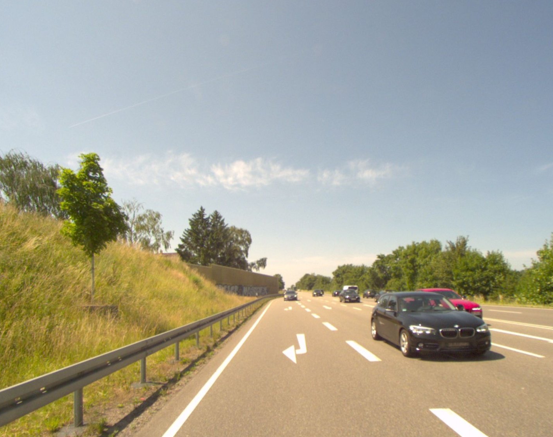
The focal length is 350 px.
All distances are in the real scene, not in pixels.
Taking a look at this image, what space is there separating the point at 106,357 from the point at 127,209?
54000 millimetres

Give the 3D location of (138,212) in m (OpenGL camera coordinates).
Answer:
(-21.61, 0.62, -57.57)

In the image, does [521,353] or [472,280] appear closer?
[521,353]

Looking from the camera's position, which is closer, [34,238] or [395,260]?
[34,238]

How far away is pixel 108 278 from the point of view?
1549 cm

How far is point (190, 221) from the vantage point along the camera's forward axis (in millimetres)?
70892

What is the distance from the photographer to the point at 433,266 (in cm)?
4419

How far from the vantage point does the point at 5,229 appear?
475 inches

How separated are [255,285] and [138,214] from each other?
24243 millimetres

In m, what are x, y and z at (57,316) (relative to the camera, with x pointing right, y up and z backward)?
(-5.85, -2.61, -9.31)

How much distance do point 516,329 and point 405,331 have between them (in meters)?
7.02

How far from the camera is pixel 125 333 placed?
10.5 meters

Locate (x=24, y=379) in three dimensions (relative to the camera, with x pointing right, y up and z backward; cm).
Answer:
(-495, -313, -660)

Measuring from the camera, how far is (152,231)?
52763mm

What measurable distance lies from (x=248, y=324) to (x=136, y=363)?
12.3 meters

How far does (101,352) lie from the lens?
28.6 ft

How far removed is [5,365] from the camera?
21.3 ft

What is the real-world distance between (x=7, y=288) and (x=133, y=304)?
514 centimetres

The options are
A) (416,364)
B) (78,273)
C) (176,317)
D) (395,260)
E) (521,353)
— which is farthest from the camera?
(395,260)

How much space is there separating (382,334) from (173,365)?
542cm

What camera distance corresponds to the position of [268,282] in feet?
255

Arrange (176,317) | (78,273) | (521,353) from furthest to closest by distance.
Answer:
(176,317) > (78,273) > (521,353)
